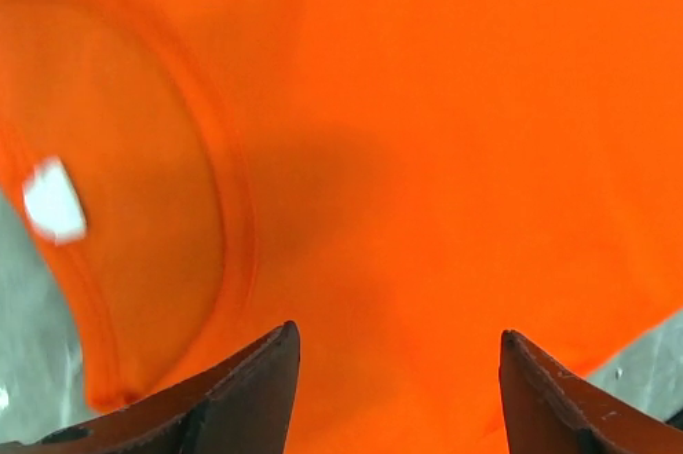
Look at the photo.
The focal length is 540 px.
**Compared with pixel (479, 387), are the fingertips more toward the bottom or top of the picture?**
top

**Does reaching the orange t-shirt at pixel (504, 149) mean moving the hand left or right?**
right

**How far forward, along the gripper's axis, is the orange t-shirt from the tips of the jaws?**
0.181 meters

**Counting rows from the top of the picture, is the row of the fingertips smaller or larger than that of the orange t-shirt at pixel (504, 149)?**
larger

